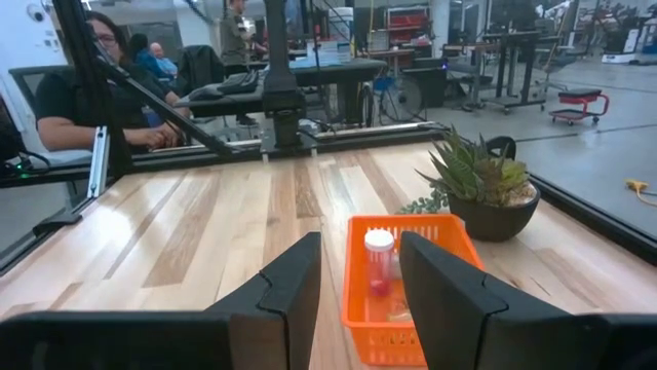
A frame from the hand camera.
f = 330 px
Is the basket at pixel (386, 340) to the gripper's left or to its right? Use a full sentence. In this image, the basket at pixel (386, 340) sits on the gripper's right.
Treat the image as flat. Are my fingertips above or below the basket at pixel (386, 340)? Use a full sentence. In the image, the fingertips are above the basket at pixel (386, 340).
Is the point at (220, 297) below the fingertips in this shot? Yes.
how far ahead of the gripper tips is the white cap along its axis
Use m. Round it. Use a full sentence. The approach-axis offset between the TCP and the white cap is 0.17 m.
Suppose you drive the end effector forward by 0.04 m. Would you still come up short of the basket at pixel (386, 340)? Yes.
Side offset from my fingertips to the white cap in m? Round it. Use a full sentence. The off-center distance of the white cap from the gripper centerline is 0.04 m to the right.
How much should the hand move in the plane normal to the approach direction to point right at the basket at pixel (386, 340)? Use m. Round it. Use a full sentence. The sideways and vertical offset from the gripper's axis to the basket at pixel (386, 340) is 0.03 m to the right and 0.13 m down.
